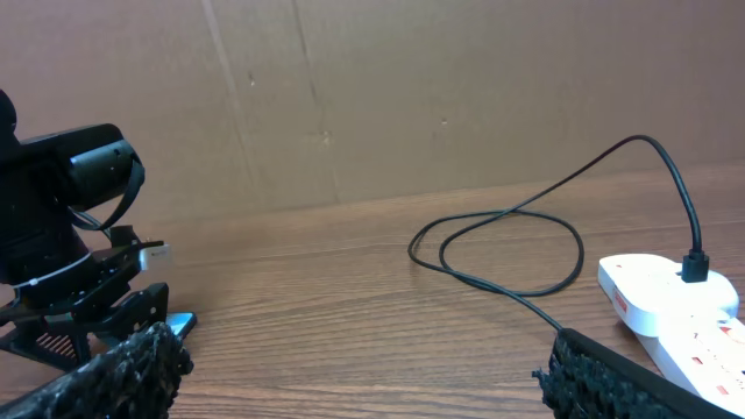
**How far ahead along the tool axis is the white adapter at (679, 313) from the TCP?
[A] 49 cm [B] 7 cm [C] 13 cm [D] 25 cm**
C

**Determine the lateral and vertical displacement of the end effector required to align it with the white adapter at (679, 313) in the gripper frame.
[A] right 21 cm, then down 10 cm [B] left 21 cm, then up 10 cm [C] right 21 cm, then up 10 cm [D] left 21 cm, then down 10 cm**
A

